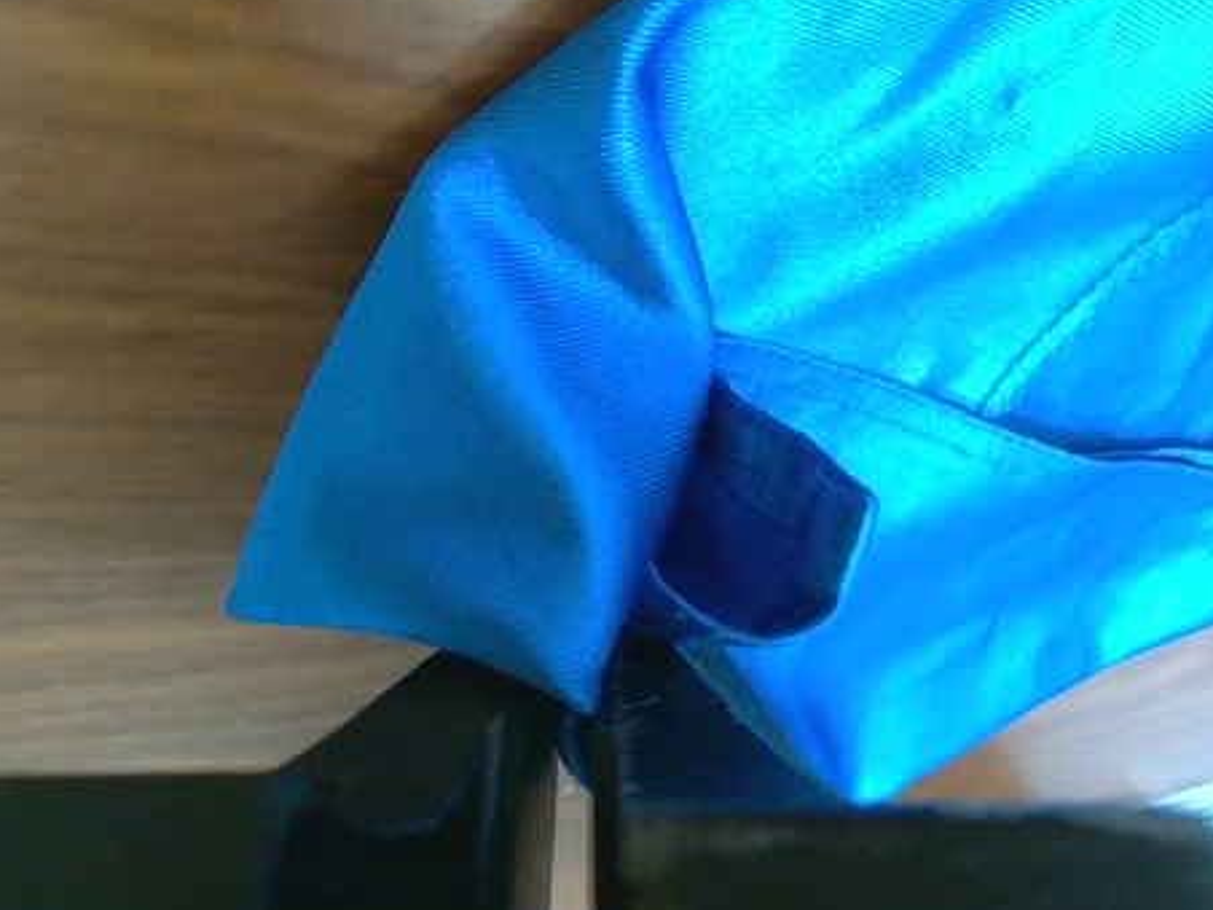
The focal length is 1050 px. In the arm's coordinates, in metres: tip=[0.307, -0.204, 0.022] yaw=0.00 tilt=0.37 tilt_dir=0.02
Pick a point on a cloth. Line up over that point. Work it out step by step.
Cloth: pixel (954, 307)
Going straight down, the gripper lands at: (564, 527)
Gap right in the picture ≈ 0.060 m
Gap up in the picture ≈ 0.024 m
Picture right, in the arm's axes = (cos(yaw), sin(yaw)) = (cos(0.00), sin(0.00)) = (1.000, 0.000)
Picture up, in the arm's axes = (-sin(yaw), cos(yaw)) = (0.000, 1.000)
Move = gap right × picture right + gap up × picture up = 0.060 × (1.000, 0.000) + 0.024 × (0.000, 1.000) = (0.060, 0.024) m
Goal = tip + move = (0.307, -0.204) + (0.060, 0.024) = (0.367, -0.180) m
Distance to move = √(0.060² + 0.024²) = 0.065 m
Lined up to begin with (within 0.02 m)? 0.065 ≥ 0.02, so no
